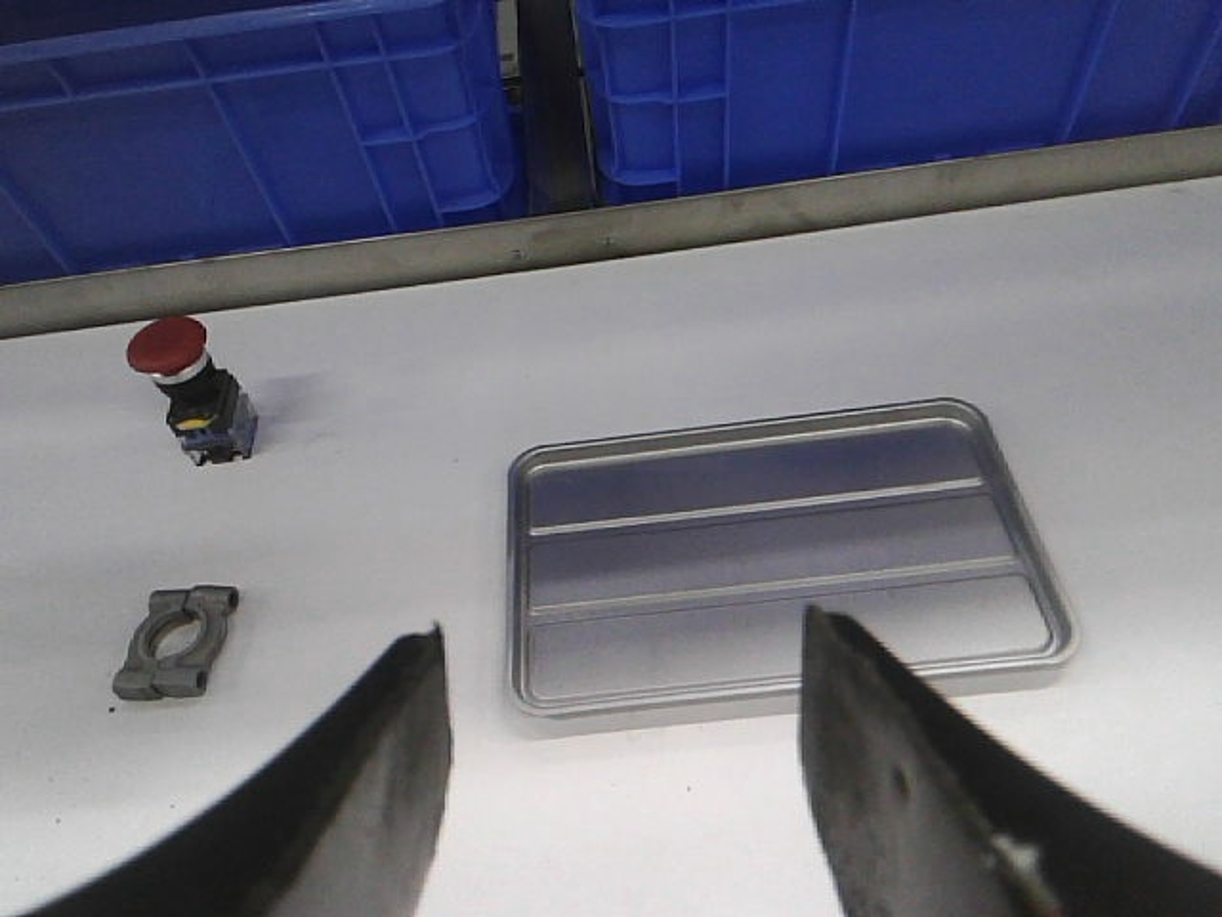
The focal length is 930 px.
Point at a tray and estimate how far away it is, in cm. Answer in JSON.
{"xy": [673, 554], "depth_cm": 43.3}
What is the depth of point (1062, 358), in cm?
48.8
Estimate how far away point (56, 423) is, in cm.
54.3
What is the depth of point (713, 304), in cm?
54.8
